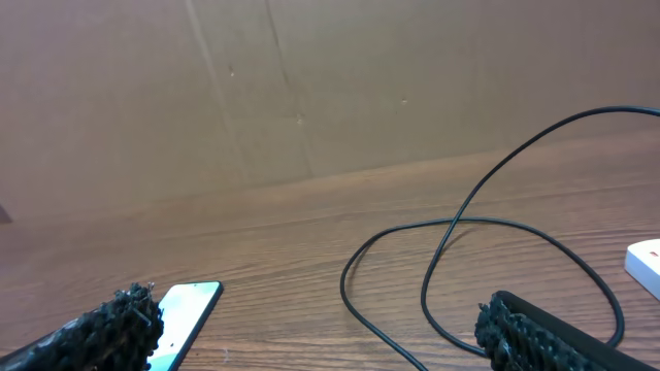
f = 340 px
* **the phone side relative to gripper (left/right):** Left.
* **remaining end effector advance to the phone:** 22.2 cm.
